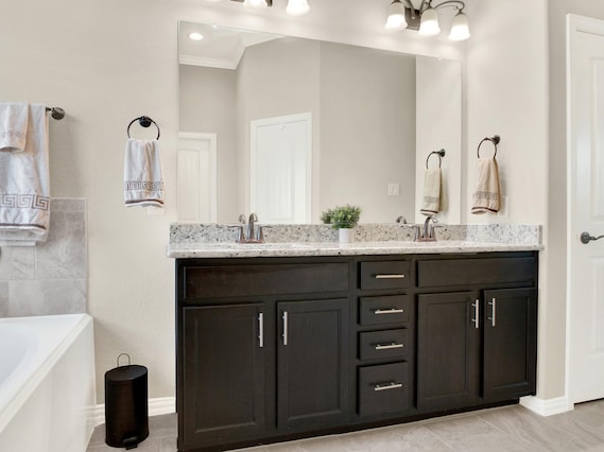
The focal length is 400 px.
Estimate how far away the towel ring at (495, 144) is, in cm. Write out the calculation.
Opposite edges: (499, 135), (477, 158)
True span ≈ 20.1 cm
Span in the image = √((499 − 477)² + (158 − 135)²) = 32 px
Depth = focal length × true span ÷ span in the image = 400 × 20.1 ÷ 32 = 251.3 cm
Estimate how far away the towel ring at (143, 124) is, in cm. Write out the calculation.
Opposite edges: (126, 128), (160, 128)
True span ≈ 17.8 cm
Span in the image = 160 − 126 = 34 px
Depth = focal length × true span ÷ span in the image = 400 × 17.8 ÷ 34 = 209.4 cm
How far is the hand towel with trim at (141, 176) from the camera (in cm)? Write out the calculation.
Opposite edges: (144, 140), (144, 206)
True span ≈ 33.5 cm
Span in the image = 206 − 140 = 66 px
Depth = focal length × true span ÷ span in the image = 400 × 33.5 ÷ 66 = 203.0 cm
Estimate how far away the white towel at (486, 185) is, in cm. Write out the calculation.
Opposite edges: (486, 158), (486, 213)
True span ≈ 33.9 cm
Span in the image = 213 − 158 = 55 px
Depth = focal length × true span ÷ span in the image = 400 × 33.9 ÷ 55 = 246.5 cm
